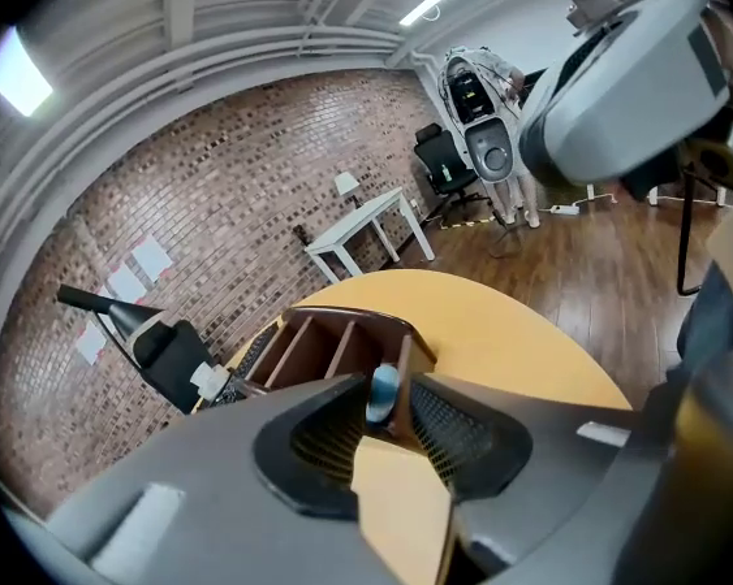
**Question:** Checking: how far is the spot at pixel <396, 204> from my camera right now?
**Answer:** 228.0cm.

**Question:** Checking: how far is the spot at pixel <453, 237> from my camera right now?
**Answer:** 194.5cm.

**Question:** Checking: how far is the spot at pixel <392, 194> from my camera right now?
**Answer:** 148.7cm.

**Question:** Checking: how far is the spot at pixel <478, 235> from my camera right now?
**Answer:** 168.9cm.

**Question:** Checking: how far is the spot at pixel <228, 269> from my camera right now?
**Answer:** 140.2cm.

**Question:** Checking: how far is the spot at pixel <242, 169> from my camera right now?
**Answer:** 134.5cm.

